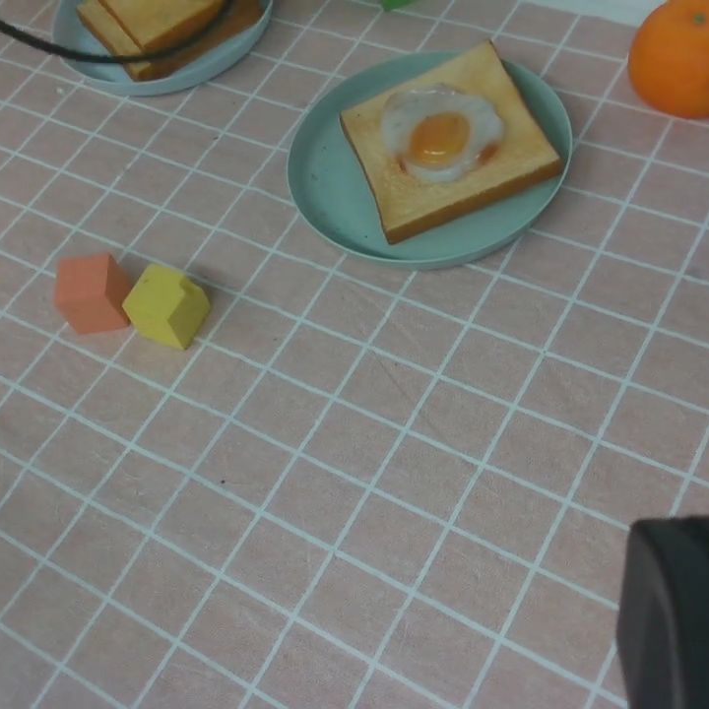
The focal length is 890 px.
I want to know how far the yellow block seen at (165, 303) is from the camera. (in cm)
54.2 centimeters
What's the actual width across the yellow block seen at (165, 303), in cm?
4.7 centimeters
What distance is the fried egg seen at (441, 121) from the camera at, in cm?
56.8 centimeters
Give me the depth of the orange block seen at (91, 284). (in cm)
56.0 centimeters
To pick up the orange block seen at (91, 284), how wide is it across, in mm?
47 millimeters
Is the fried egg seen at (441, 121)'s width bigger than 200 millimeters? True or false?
false
